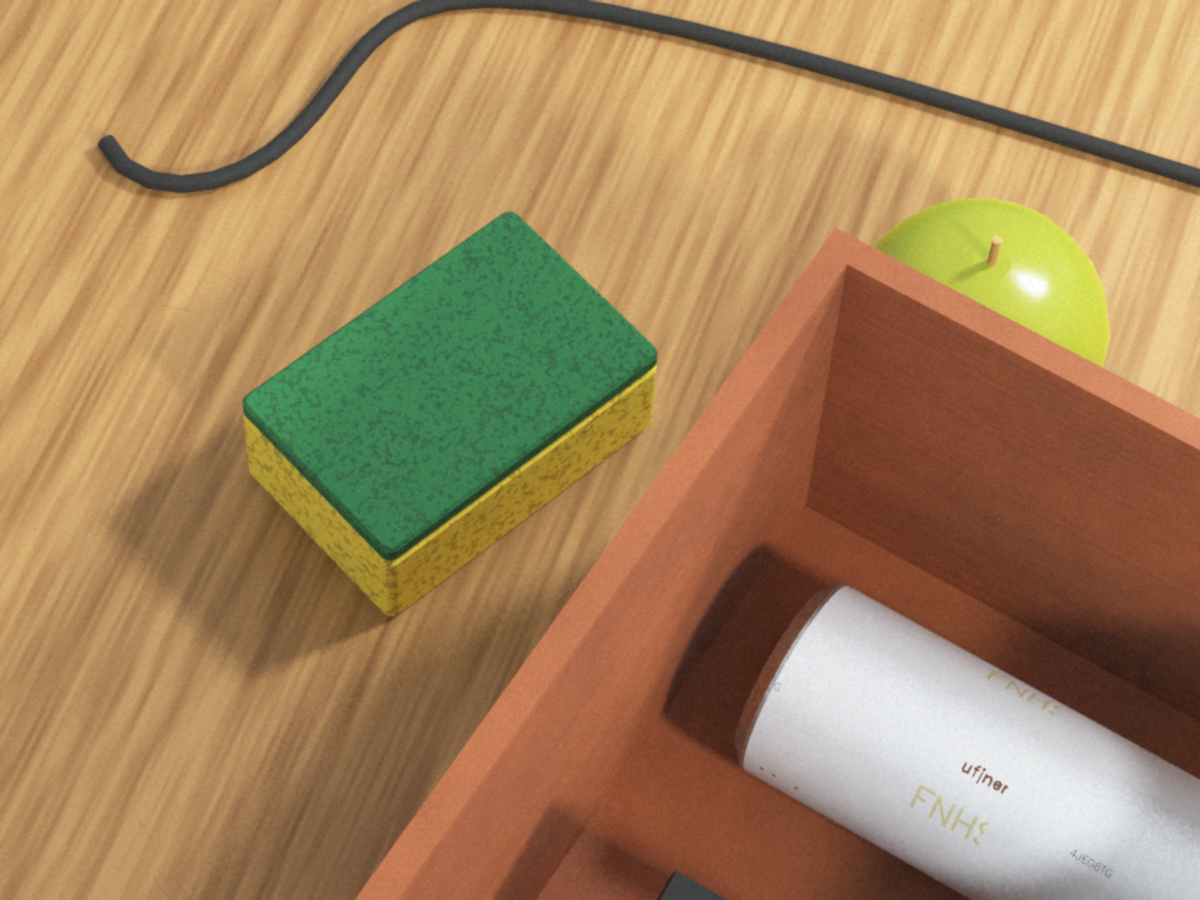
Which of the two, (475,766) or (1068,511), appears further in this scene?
(1068,511)

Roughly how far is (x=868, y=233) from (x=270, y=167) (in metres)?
0.169

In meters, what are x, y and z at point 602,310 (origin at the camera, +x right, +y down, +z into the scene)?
(0.001, -0.037, 0.931)

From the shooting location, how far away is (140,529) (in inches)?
36.84

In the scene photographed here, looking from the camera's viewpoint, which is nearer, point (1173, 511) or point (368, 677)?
point (1173, 511)

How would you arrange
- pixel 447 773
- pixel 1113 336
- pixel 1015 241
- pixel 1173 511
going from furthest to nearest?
1. pixel 1113 336
2. pixel 1015 241
3. pixel 1173 511
4. pixel 447 773

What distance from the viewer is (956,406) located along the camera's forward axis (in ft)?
2.832

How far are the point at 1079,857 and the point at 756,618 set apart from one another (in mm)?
123

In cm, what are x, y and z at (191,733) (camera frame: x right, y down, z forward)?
(-10.5, 7.3, 90.6)

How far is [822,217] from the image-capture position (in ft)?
3.260

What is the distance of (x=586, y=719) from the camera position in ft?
2.733

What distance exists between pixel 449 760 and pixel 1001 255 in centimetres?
19.2

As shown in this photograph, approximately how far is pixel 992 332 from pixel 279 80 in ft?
0.879

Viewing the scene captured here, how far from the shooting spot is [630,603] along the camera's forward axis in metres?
0.814

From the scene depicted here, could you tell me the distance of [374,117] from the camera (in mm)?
1006

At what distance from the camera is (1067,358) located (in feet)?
2.725

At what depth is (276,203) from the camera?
3.248ft

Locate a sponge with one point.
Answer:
(450, 411)
